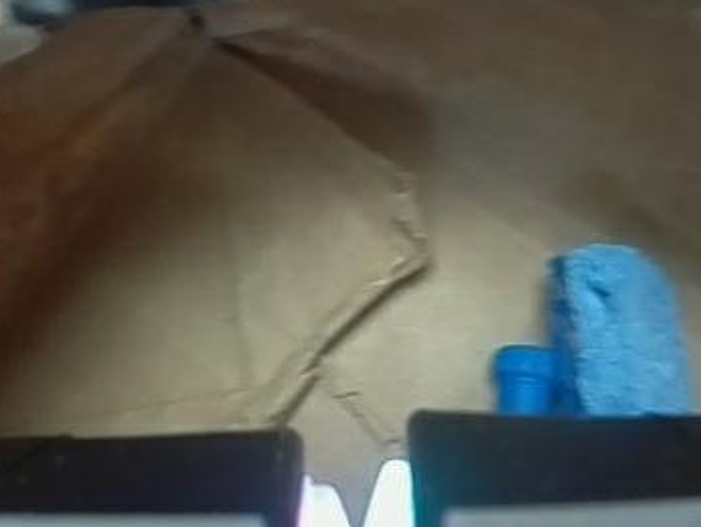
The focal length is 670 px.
distance from camera to the spot at pixel column 209, row 175? Measure in centimetres. Round it.
Answer:
19
What distance is the spot at pixel column 489, row 71 from the camera at? Measure in centimetres. Round it.
Answer:
17
Is the spot at pixel column 306, row 327 out past 11 centimetres from the camera?
Answer:
Yes
How much distance separates the camera from the spot at pixel column 645, row 78? Measure in centimetres. Round it.
Answer:
15
How far does the camera sit from the spot at pixel column 286, row 396? Measure in centimetres. Round it.
Answer:
17
The spot at pixel column 489, row 71 from the spot at pixel column 306, row 327, distance? Measure in centimetres. Round it.
Answer:
8
